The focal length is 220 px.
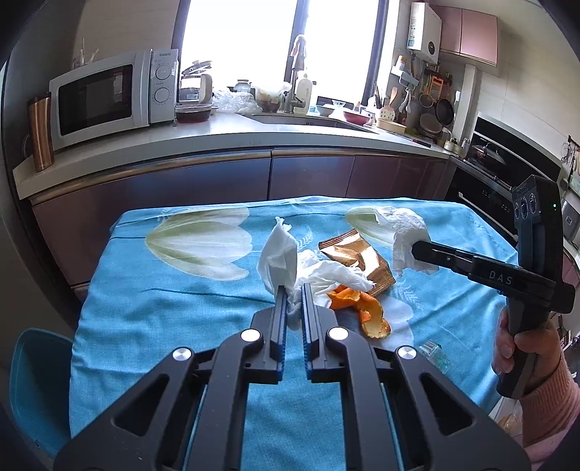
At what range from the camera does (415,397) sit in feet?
0.139

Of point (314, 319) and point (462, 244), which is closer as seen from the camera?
point (314, 319)

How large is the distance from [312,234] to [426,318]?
0.206m

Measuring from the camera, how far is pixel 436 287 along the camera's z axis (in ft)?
0.927

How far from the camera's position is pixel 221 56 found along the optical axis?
0.828m

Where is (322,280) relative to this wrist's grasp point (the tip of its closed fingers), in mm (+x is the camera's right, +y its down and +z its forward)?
(21, -3, 21)

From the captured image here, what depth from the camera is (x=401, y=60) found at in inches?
44.44

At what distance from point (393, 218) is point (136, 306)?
28.7cm

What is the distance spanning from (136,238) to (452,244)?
0.580 metres

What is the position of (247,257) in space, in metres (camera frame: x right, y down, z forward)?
(-0.057, 0.030, 0.282)

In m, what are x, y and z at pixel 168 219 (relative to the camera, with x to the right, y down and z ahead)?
(-0.193, -0.023, 0.310)

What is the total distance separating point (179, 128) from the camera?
53.4cm

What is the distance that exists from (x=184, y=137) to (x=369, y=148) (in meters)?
0.649

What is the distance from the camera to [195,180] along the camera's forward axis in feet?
1.715

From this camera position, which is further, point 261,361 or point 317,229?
point 317,229

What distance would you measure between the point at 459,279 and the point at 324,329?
0.350m

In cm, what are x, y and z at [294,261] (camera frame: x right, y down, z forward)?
(0.2, 1.5, 12.5)

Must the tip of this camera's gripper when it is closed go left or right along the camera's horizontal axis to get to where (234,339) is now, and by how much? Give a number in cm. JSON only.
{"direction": "left", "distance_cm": 2.1}

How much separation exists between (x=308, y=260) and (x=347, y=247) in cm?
16.1

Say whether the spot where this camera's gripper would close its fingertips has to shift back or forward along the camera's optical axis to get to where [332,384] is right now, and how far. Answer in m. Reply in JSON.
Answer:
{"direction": "forward", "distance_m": 0.034}

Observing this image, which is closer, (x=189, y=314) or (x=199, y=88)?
(x=189, y=314)

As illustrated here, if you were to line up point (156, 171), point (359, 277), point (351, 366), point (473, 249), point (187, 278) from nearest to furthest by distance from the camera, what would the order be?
point (351, 366)
point (359, 277)
point (187, 278)
point (473, 249)
point (156, 171)

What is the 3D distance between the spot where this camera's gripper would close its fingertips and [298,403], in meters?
0.108

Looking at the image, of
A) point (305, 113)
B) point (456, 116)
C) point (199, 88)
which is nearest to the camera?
point (199, 88)

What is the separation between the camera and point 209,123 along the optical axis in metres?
0.602

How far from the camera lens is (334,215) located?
0.380 metres

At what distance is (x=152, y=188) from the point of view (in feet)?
1.528
